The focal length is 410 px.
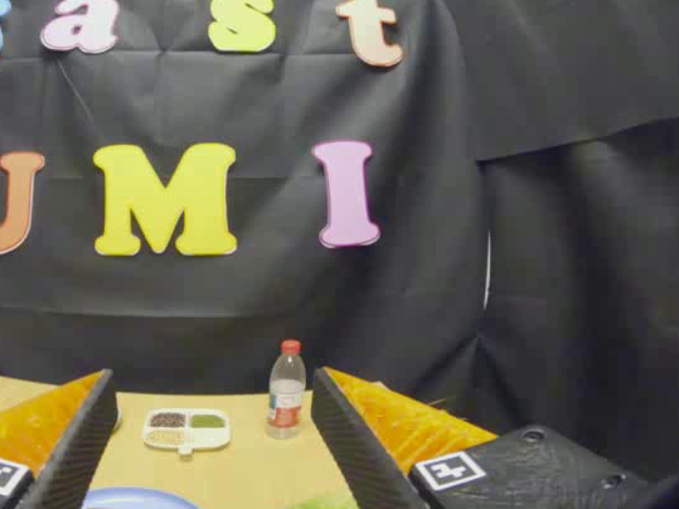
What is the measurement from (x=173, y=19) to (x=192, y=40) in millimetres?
100

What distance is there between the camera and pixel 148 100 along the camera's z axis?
2.842 ft

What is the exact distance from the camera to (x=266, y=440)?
685 mm

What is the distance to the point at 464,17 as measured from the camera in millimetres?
1058

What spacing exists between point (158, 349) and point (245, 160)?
596mm

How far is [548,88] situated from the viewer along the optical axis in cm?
86.1

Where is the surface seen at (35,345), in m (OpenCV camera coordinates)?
(-0.736, 0.308, 0.800)

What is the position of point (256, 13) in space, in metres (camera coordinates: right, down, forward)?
(-0.193, -0.772, 0.934)

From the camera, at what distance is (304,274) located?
103.8 cm

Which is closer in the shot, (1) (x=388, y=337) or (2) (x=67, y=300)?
(2) (x=67, y=300)

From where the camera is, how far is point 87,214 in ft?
2.780

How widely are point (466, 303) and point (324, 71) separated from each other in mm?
849

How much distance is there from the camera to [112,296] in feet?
2.892

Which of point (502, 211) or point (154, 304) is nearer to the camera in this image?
point (154, 304)

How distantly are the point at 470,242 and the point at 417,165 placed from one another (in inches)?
11.52

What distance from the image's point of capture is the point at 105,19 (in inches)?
31.01

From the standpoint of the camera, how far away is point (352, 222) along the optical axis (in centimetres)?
106.9

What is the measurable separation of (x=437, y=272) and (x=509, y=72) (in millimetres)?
670

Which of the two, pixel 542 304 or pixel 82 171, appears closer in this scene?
pixel 82 171

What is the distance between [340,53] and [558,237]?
818mm

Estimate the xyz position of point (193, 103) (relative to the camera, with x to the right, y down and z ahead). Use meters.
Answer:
(-0.357, -0.434, 0.908)
